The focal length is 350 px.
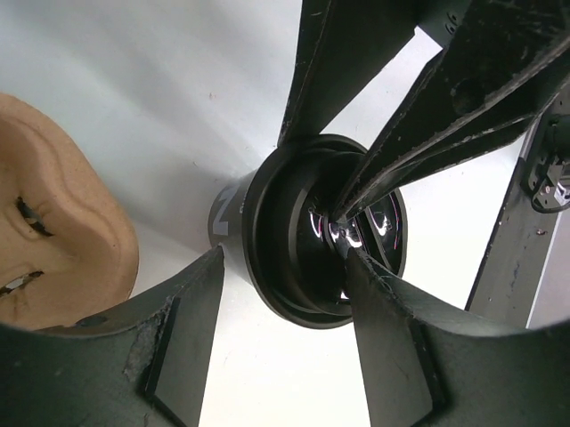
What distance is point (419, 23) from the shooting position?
0.471ft

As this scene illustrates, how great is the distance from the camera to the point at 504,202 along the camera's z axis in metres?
0.420

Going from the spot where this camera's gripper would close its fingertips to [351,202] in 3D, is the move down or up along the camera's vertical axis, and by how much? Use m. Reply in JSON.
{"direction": "up", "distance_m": 0.023}

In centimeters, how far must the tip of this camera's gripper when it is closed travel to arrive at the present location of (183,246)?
9.4

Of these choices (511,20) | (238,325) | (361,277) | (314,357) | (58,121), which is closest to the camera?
(511,20)

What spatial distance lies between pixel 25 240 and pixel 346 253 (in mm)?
147

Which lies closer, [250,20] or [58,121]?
[58,121]

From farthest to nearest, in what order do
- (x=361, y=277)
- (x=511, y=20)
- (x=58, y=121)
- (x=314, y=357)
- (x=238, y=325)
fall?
(x=314, y=357)
(x=238, y=325)
(x=58, y=121)
(x=361, y=277)
(x=511, y=20)

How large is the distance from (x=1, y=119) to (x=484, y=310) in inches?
17.59

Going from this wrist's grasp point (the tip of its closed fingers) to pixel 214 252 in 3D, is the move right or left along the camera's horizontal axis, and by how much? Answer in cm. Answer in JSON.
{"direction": "left", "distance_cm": 2.8}

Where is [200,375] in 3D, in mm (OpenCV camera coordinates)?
(-28, 52, 113)

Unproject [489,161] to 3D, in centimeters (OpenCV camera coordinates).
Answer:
(23.4, -6.4, 40.2)

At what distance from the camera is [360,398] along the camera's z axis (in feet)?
0.971

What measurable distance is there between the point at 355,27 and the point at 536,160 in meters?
0.434

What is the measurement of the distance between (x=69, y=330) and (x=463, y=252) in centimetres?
38.7

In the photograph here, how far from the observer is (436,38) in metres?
0.142

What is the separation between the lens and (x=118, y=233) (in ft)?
0.464

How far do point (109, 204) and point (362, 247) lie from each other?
109mm

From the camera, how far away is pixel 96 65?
193 mm

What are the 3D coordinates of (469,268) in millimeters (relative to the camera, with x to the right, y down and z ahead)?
(200, 57, 382)

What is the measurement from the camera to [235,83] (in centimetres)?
23.7

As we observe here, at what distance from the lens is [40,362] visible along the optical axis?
4.5 centimetres

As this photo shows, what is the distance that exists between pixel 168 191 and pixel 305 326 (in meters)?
0.120

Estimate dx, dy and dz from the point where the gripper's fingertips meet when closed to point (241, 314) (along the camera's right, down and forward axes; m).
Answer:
(-0.030, 0.050, 0.089)

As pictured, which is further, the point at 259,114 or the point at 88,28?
the point at 259,114

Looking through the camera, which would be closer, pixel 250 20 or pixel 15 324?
pixel 15 324

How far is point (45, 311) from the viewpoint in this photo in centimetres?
13.5
